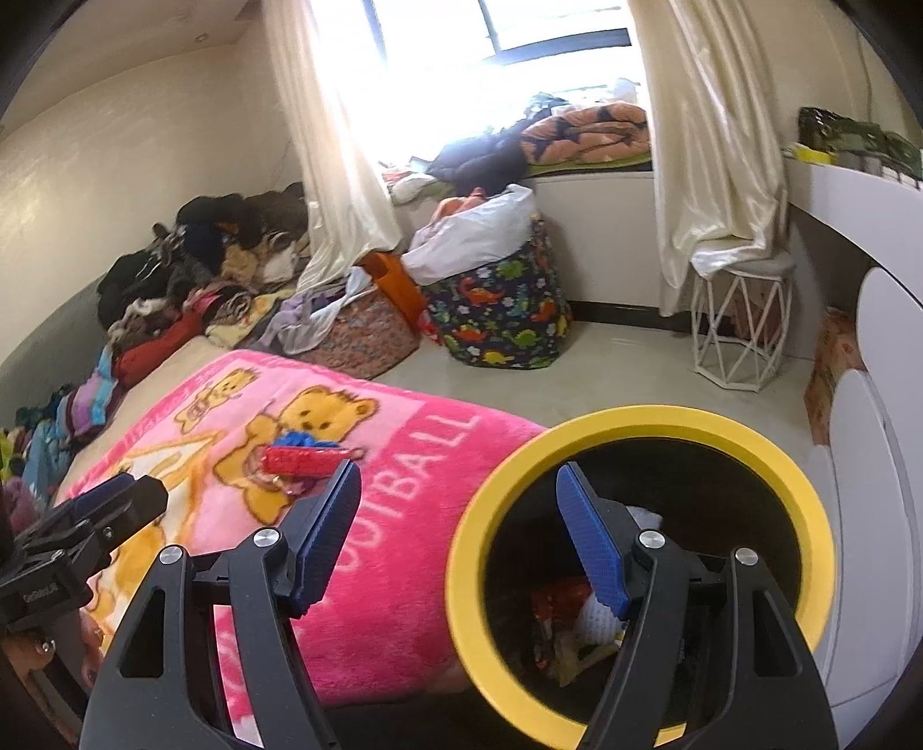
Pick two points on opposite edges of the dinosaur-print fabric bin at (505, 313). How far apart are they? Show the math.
Actual span ≈ 50.1 cm
Opposite edges: (434, 325), (561, 286)
Span in the image = √((561 - 434)² + (325 - 286)²) = 133 px
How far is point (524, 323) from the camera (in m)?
1.182
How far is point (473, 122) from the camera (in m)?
1.820
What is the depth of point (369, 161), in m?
1.459
